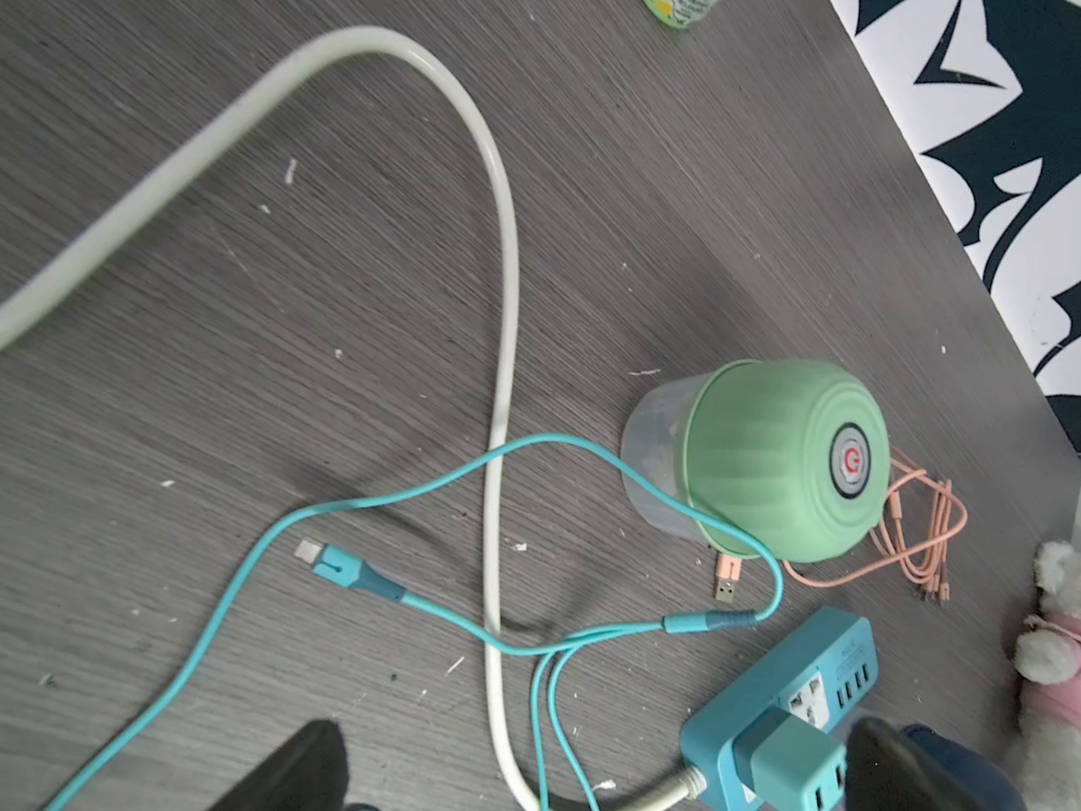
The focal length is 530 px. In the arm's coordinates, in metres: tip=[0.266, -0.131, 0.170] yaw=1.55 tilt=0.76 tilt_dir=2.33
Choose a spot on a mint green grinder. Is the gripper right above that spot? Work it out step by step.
Mint green grinder: at (762, 442)
Where the gripper would land: (384, 595)
Offset right in the picture ≈ 0.118 m
Offset up in the picture ≈ 0.058 m
Picture right, in the arm's axes = (cos(yaw), sin(yaw)) = (cos(1.55), sin(1.55)) = (0.021, 1.000)
Picture up, in the arm's axes = (-sin(yaw), cos(yaw)) = (-1.000, 0.021)
Move = offset right × picture right + offset up × picture up = 0.118 × (0.021, 1.000) + 0.058 × (-1.000, 0.021) = (-0.056, 0.119) m
Goal = tip + move = (0.266, -0.131) + (-0.056, 0.119) = (0.210, -0.012) m
Length of the move = √((-0.056)² + 0.119²) = 0.132 m
Lined up (within 0.02 m)? 0.132 ≥ 0.02, so no
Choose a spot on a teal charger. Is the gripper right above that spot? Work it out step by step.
Teal charger: at (767, 756)
Where the gripper would land: (384, 595)
Offset right in the picture ≈ 0.183 m
Offset up in the picture ≈ -0.092 m
Picture right, in the arm's axes = (cos(yaw), sin(yaw)) = (cos(1.55), sin(1.55)) = (0.021, 1.000)
Picture up, in the arm's axes = (-sin(yaw), cos(yaw)) = (-1.000, 0.021)
Move = offset right × picture right + offset up × picture up = 0.183 × (0.021, 1.000) + (-0.092) × (-1.000, 0.021) = (0.096, 0.181) m
Goal = tip + move = (0.266, -0.131) + (0.096, 0.181) = (0.362, 0.050) m
Length of the move = √(0.096² + 0.181²) = 0.205 m
Lined up (within 0.02 m)? 0.205 ≥ 0.02, so no
